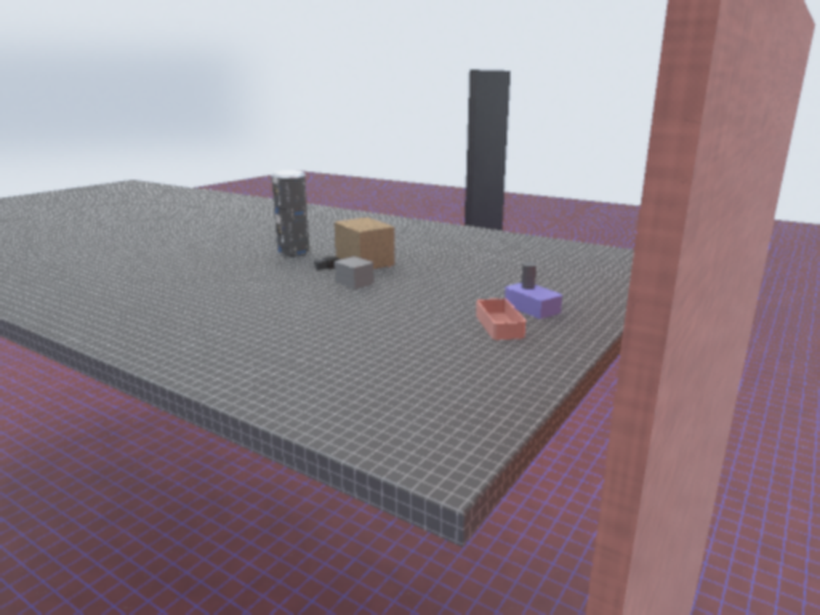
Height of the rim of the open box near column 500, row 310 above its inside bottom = 18 millimeters
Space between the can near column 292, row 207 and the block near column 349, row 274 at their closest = 147 millimeters
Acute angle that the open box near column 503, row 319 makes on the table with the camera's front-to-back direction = 9°
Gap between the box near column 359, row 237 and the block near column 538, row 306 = 229 millimeters
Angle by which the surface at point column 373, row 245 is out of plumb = 0°
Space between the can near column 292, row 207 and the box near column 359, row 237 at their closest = 56 millimeters
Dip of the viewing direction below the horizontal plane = 20°
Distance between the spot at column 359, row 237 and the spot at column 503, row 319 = 278 millimeters
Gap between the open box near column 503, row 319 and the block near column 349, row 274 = 182 millimeters
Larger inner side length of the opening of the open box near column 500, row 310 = 76 millimeters
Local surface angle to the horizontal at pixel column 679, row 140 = 90°
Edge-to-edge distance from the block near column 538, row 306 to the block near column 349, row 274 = 193 millimeters
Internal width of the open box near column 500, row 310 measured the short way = 34 millimeters
